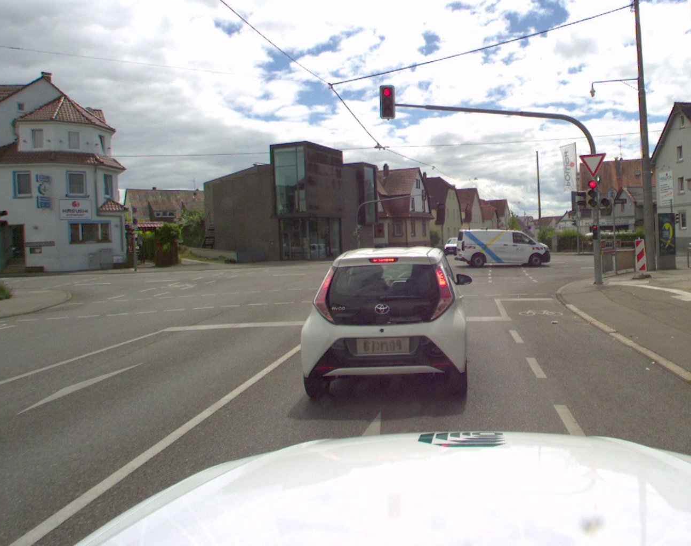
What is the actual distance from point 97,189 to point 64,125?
4.61 meters

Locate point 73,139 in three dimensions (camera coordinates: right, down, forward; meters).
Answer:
(-18.15, -9.28, 40.25)

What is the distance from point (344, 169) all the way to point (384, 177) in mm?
17239

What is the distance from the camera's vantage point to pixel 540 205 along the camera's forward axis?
53892mm

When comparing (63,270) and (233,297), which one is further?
(63,270)

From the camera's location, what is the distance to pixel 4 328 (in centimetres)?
1356

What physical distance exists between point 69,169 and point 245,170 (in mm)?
14211

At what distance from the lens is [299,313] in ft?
39.7

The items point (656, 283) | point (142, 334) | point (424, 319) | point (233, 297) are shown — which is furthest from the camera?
point (233, 297)

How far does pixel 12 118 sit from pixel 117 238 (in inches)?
410

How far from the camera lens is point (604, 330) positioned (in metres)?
7.91

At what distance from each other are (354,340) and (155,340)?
18.8 ft

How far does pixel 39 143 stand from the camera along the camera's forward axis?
131 ft

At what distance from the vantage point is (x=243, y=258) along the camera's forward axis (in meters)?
46.1

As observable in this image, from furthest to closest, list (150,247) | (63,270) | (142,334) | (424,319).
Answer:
(150,247) → (63,270) → (142,334) → (424,319)

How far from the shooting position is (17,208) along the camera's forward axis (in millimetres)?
39594

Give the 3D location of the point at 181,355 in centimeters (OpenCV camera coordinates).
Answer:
(-222, 113, 819)

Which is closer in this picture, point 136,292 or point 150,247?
point 136,292

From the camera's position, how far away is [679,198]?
4062cm

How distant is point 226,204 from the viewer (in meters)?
52.0

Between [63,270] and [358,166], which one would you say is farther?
[358,166]

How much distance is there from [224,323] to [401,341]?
6729mm

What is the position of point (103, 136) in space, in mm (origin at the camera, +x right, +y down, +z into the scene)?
(-17041, -10024, 42034)
